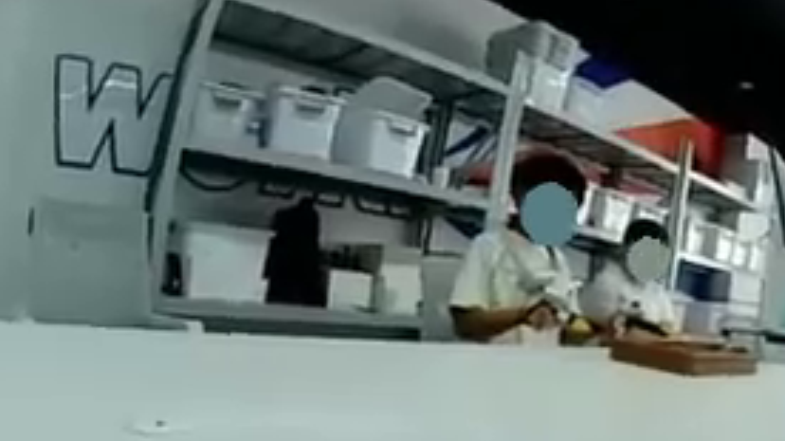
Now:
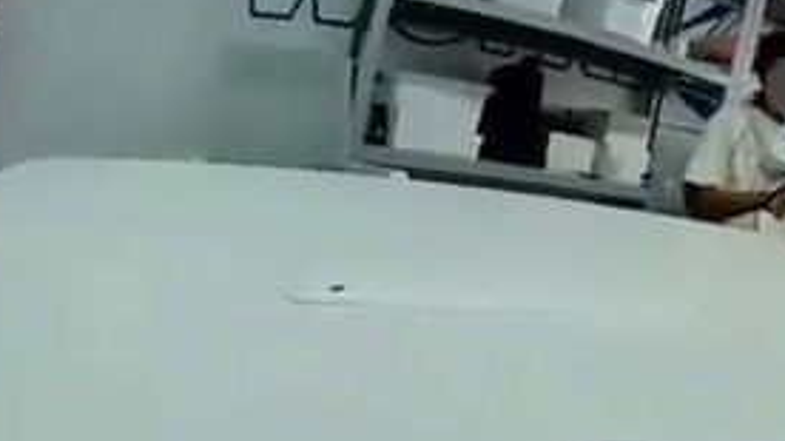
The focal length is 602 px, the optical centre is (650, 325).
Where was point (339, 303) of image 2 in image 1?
[161, 434]
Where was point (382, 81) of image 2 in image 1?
[175, 230]
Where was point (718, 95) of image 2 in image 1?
[480, 217]
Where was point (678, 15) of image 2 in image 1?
[440, 144]
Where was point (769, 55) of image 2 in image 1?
[522, 180]
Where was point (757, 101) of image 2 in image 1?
[513, 223]
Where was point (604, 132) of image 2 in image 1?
[378, 265]
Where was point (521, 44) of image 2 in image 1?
[299, 185]
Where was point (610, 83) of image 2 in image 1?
[382, 216]
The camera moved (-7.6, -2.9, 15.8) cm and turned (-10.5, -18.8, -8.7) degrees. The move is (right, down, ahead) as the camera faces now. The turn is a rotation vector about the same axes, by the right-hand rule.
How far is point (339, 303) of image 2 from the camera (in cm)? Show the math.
In image 1: (161, 434)
Lens distortion: too large to triangulate
Depth by eye ≈ 31.3 cm
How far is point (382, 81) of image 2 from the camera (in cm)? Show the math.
In image 1: (175, 230)
Lens distortion: too large to triangulate
Depth by eye ≈ 203.4 cm
